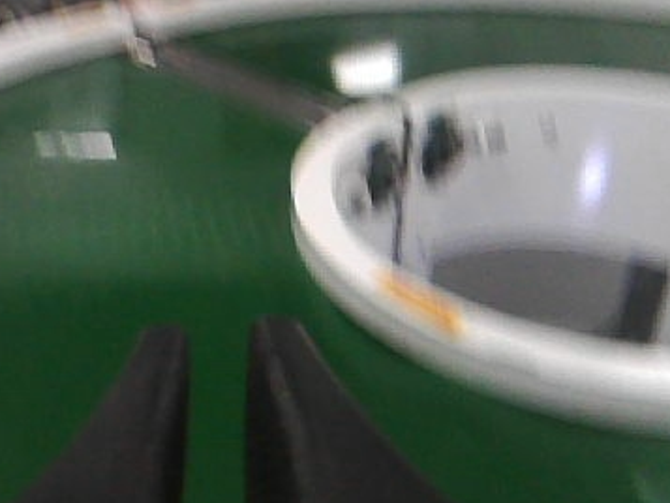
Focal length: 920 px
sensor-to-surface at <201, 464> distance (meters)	0.627
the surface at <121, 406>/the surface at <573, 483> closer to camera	surface at <121, 406>
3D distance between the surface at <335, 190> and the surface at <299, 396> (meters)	0.698
